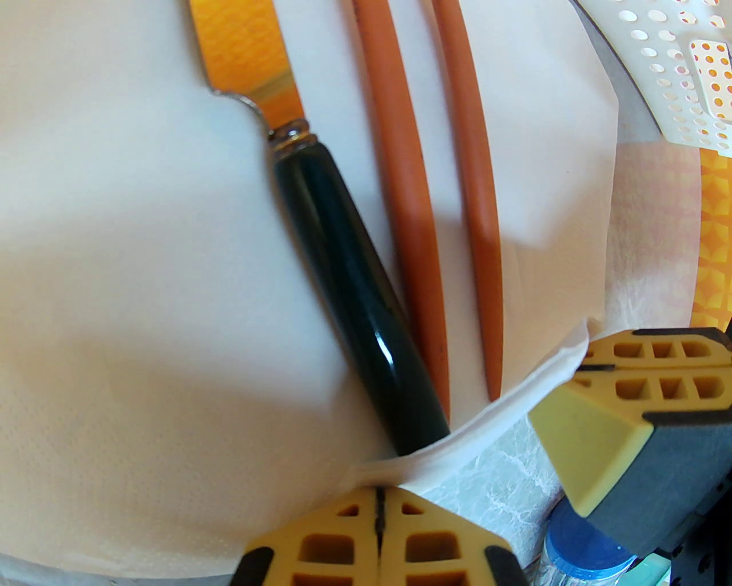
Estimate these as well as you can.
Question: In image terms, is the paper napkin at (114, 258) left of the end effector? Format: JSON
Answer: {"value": true}

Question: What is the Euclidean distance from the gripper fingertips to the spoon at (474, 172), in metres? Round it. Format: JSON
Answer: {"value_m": 0.08}

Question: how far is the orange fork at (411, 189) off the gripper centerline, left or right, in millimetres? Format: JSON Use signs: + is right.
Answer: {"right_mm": 14}

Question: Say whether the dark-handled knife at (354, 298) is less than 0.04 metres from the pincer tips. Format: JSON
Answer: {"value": false}

